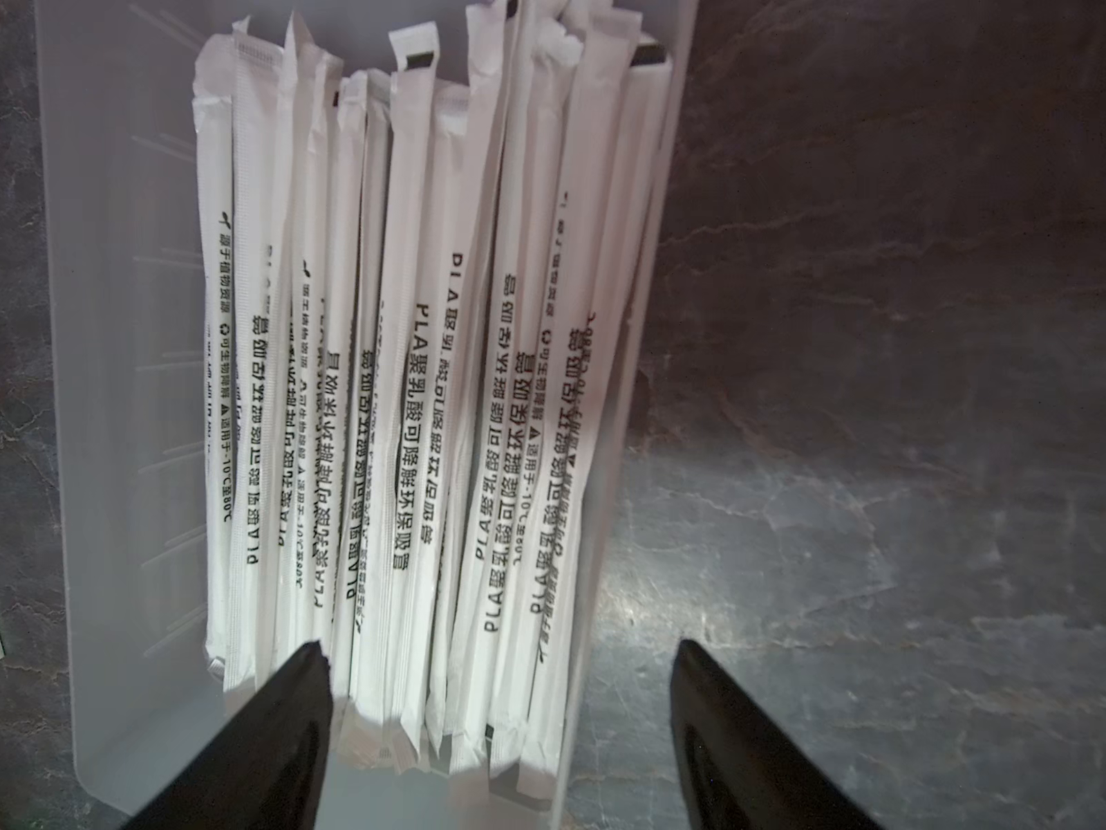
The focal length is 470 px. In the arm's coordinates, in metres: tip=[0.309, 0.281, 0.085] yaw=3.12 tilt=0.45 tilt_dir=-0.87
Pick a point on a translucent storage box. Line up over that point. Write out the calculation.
Translucent storage box: at (117, 53)
Where the gripper would land: (555, 547)
Gap right in the image ≈ -0.138 m
Gap up in the image ≈ 0.147 m
Image right, in the arm's axes = (cos(yaw), sin(yaw)) = (cos(3.12), sin(3.12)) = (-1.000, 0.022)
Image up, in the arm's axes = (-sin(yaw), cos(yaw)) = (-0.022, -1.000)
Move = gap right · image right + gap up · image up = -0.138 · (-1.000, 0.022) + 0.147 · (-0.022, -1.000) = (0.135, -0.150) m
Goal = tip + move = (0.309, 0.281) + (0.135, -0.150) = (0.444, 0.131) m
Distance to move = √(0.135² + (-0.150)²) = 0.202 m
Lined up before moving (within 0.02 m)? 0.202 ≥ 0.02, so no
